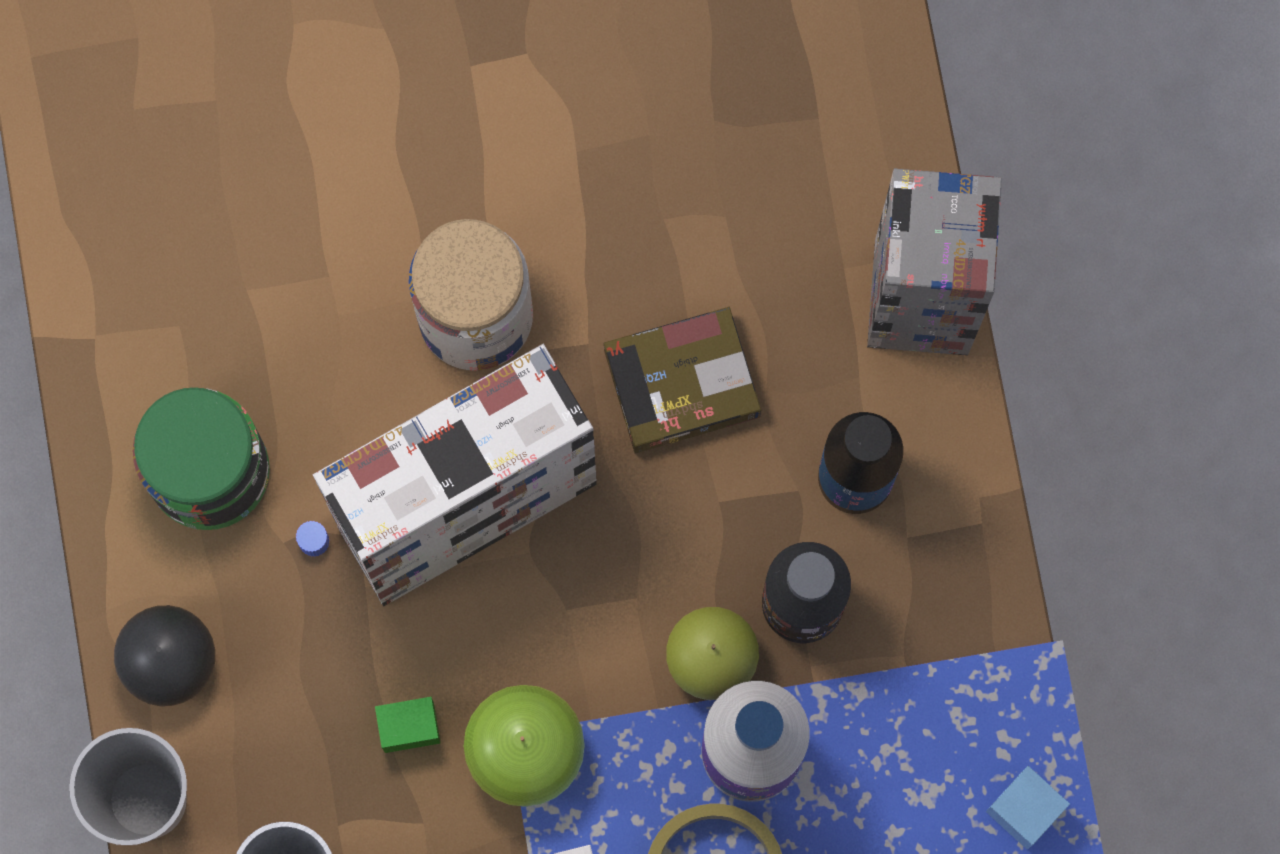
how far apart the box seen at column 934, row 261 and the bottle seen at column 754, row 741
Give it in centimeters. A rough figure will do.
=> approx. 32 cm
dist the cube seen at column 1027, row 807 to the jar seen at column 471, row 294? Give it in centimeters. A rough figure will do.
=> approx. 49 cm
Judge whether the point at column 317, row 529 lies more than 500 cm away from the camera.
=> no
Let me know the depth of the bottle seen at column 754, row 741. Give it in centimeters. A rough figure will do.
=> approx. 241 cm
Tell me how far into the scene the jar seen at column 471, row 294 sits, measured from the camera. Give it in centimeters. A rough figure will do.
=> approx. 250 cm
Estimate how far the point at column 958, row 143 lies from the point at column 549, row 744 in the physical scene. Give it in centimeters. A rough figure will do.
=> approx. 118 cm
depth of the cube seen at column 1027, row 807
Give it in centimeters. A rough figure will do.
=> approx. 253 cm
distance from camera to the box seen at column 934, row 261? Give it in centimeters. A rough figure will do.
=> approx. 244 cm
